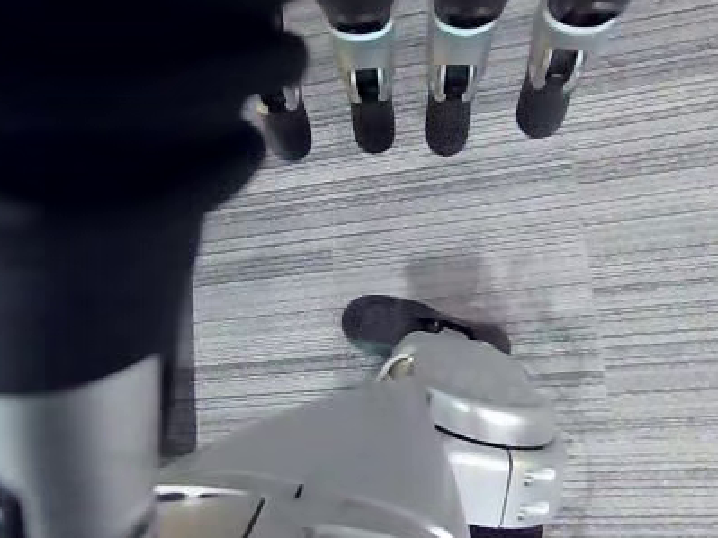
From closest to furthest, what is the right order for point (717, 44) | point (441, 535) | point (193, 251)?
point (193, 251) < point (441, 535) < point (717, 44)

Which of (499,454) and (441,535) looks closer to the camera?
(441,535)

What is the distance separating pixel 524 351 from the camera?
0.60 m

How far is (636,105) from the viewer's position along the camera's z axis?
0.58 meters

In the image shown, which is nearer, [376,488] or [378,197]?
[376,488]

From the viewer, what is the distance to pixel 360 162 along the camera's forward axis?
0.66 metres

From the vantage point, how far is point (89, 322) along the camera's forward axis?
0.176 ft

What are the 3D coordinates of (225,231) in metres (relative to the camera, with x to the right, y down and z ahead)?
(-0.164, -0.047, 0.702)

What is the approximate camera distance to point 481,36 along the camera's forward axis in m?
0.14

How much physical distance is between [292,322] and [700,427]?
0.43 meters

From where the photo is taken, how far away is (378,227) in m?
0.65

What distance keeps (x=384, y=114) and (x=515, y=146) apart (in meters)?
0.48

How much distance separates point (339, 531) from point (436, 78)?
0.12 m

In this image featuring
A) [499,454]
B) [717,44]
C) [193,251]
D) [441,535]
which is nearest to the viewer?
[193,251]

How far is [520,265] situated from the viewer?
23.73 inches

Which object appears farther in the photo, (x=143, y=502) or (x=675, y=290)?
(x=675, y=290)

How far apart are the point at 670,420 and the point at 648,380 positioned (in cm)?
4.1

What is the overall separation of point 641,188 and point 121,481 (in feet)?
2.00

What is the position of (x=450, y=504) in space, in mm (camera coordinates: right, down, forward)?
(26, 66, 165)

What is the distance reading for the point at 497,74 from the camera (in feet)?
2.03

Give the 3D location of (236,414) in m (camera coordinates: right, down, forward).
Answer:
(-0.143, 0.170, 0.679)

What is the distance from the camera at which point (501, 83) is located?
2.027 ft

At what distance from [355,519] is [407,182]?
52.9 cm
